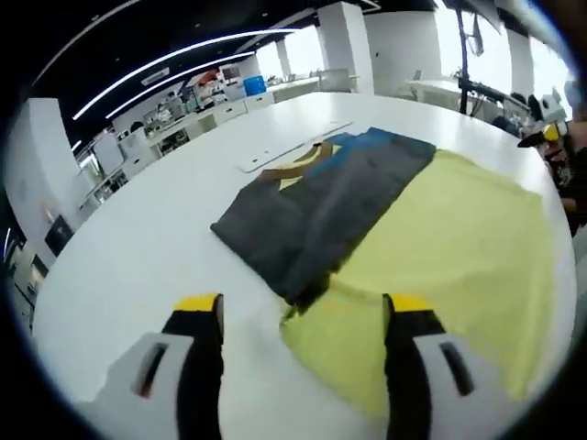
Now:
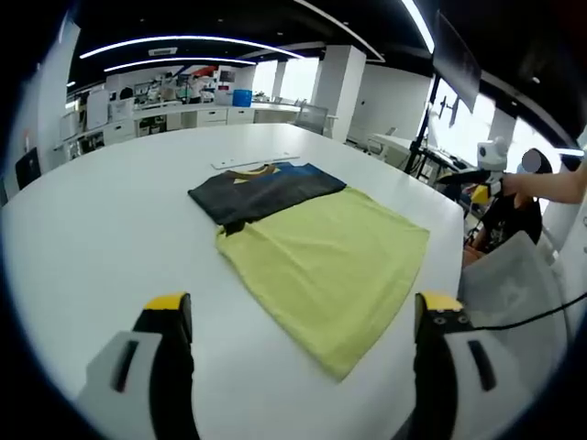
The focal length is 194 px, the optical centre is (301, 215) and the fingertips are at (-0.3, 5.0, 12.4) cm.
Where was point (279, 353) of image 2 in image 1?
out of view
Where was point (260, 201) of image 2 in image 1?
[337, 213]
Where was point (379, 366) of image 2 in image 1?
out of view
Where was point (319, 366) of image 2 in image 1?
out of view
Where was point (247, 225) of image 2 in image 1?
[333, 277]
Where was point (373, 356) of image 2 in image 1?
out of view
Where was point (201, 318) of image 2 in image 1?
out of view
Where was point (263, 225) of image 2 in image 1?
[358, 264]
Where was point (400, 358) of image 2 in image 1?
out of view
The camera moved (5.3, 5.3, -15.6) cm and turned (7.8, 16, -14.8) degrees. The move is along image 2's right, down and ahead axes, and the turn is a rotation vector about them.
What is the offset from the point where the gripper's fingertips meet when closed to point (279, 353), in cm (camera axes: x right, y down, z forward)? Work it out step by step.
Same point in image 1: out of view, so can't triangulate
Depth by eye: about 15.1 cm
Right of the camera: about -2.1 cm
Down from the camera: about 13.4 cm
From the fingertips = (right, down, depth) - fingertips = (-2.1, 13.4, 15.1) - (-0.3, 5.0, 12.4) = (-1.8, 8.4, 2.7) cm
If I closed now, would that point be between the fingertips? no
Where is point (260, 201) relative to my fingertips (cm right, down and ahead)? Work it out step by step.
Same point in image 1: (337, 213)
Lens distortion: small
Corrected for the turn = (337, 213) rotated by (-7.8, -16, 14.8) degrees = (279, 242)
Parallax in y = 242 - 201 = 41 px
Pixels from centre = 242 - 215 = 27 px
Depth = (focal length * move down - pixels from centre * move ahead) / parallax = (194 * 5.3 - 27 * (-15.6)) / 41 = (1028.2 - (-421.2)) / 41 = 1449.4 / 41 = 35.4 cm
Right of the camera = (x - centre x) * depth / focal length = (260 - 301) * 35.4 / 194 = -7.5 cm
Down from the camera = (y - centre y) * depth / focal length = (201 - 215) * 35.4 / 194 = -2.6 cm
From the fingertips = (right, down, depth) - fingertips = (-7.5, -2.6, 35.4) - (-0.3, 5.0, 12.4) = (-7.2, -7.6, 23.0) cm
If I closed now, would that point be between the fingertips? no
